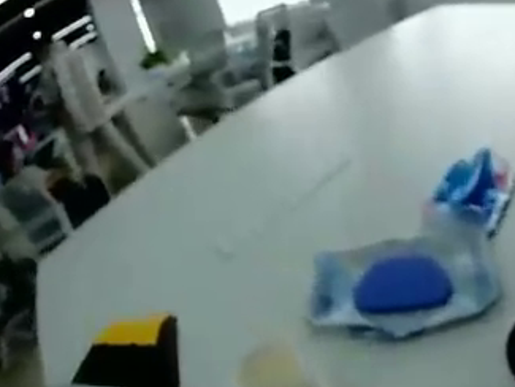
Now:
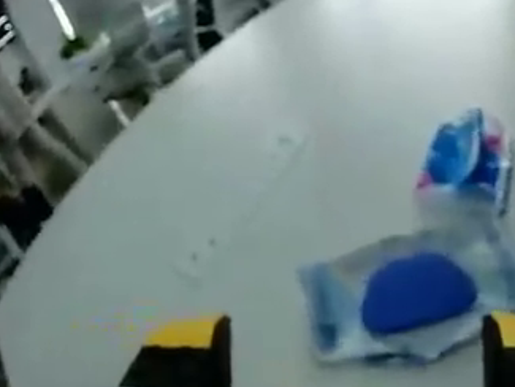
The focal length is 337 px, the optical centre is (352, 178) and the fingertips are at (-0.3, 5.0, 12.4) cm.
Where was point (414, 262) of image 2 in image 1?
[404, 261]
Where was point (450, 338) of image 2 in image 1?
[421, 323]
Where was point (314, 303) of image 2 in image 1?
[320, 281]
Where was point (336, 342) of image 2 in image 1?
[329, 312]
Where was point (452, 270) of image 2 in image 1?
[435, 271]
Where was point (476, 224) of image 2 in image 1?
[464, 239]
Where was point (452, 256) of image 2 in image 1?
[437, 260]
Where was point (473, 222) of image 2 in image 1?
[462, 237]
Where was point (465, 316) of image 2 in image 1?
[440, 308]
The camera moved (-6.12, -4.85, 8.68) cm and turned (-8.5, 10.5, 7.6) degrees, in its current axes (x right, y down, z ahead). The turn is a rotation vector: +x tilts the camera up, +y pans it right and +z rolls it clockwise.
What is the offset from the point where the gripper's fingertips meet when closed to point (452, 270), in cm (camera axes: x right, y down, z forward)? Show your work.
In image 1: (435, 271)
Lens distortion: small
Without the rotation = (435, 271) rotated by (8.5, -10.5, -7.6) degrees = (378, 210)
Shift in x = 378 - 452 = -74 px
Pixels from centre = 378 - 352 = 26 px
Depth = (focal length × move right - pixels from centre × move ahead) / shift = (337 × (-6.12) - 26 × 8.68) / (-74) = (-2062.44 - 225.68) / (-74) = -2288.12 / (-74) = 30.9 cm
Right of the camera ≈ 9.7 cm
Down from the camera ≈ 9.0 cm
Offset = (right, down, depth) - fingertips = (9.7, 9.0, 30.9) - (-0.3, 5.0, 12.4) = (10.0, 4.0, 18.5) cm
Between the fingers? no
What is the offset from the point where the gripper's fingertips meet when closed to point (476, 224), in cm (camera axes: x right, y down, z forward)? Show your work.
In image 1: (464, 239)
Lens distortion: small
Without the rotation = (464, 239) rotated by (8.5, -10.5, -7.6) degrees = (401, 176)
Shift in x = 401 - 476 = -75 px
Pixels from centre = 401 - 352 = 49 px
Depth = (focal length × move right - pixels from centre × move ahead) / shift = (337 × (-6.12) - 49 × 8.68) / (-75) = (-2062.44 - 425.32) / (-75) = -2487.76 / (-75) = 33.2 cm
Right of the camera ≈ 12.8 cm
Down from the camera ≈ 4.8 cm
Offset = (right, down, depth) - fingertips = (12.8, 4.8, 33.2) - (-0.3, 5.0, 12.4) = (13.1, -0.2, 20.8) cm
Between the fingers? no
